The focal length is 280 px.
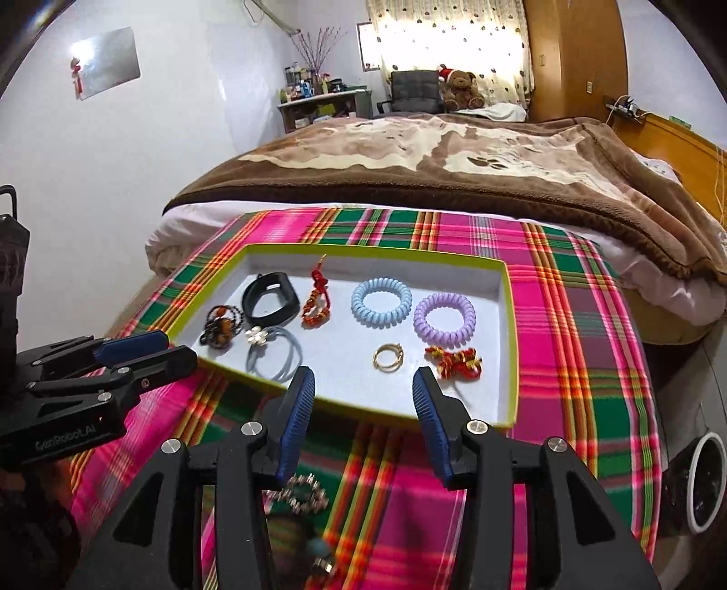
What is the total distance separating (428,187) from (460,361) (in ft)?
1.26

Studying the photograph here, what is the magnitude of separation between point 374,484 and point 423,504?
3.2cm

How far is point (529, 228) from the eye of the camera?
11.93 inches

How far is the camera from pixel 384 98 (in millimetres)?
2019

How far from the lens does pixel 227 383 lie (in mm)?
204

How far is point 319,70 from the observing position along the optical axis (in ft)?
6.24

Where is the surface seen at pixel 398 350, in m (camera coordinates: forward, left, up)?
(0.205, -0.028, -0.034)

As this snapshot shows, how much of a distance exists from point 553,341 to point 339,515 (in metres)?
0.20

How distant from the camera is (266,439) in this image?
74 millimetres

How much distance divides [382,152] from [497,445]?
0.90 meters

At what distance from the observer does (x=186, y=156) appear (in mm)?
1244

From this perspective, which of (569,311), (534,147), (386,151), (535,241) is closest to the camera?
(569,311)

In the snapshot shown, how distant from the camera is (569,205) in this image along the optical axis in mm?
367

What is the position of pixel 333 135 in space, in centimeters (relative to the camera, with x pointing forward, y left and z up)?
(107.5, 12.3, 75.5)

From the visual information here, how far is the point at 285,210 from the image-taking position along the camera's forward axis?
41.9 cm

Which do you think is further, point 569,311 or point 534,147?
point 534,147

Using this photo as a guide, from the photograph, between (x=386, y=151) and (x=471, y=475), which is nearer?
(x=471, y=475)
